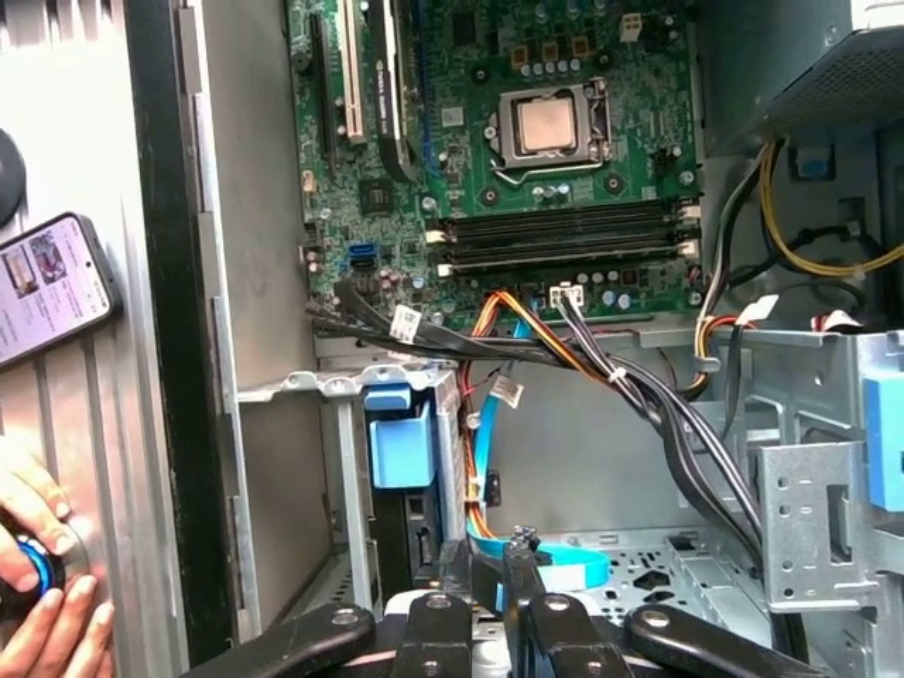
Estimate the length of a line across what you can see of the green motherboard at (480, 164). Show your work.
True size ≈ 24.3 cm
Opposite edges: (301, 164), (695, 164)
Size in pixels = 695 − 301 = 394 px
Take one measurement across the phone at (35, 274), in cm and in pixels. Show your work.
True size ≈ 7.8 cm
Opposite edges: (17, 237), (65, 337)
Size in pixels = √((65 − 17)² + (337 − 237)²) = 111 px
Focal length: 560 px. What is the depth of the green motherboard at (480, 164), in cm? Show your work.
Depth = focal length × true size ÷ size in pixels = 560 × 24.3 ÷ 394 = 34.5 cm
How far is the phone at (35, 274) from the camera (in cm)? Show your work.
Depth = focal length × true size ÷ size in pixels = 560 × 7.8 ÷ 111 = 39.4 cm
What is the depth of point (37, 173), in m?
0.393
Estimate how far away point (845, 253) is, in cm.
33.4
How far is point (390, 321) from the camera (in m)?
0.289
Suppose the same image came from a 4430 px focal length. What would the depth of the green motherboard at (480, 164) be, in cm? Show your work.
Depth = focal length × true size ÷ size in pixels = 4430 × 24.3 ÷ 394 = 273.2 cm
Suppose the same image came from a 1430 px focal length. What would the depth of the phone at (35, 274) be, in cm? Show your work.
Depth = focal length × true size ÷ size in pixels = 1430 × 7.8 ÷ 111 = 100.5 cm
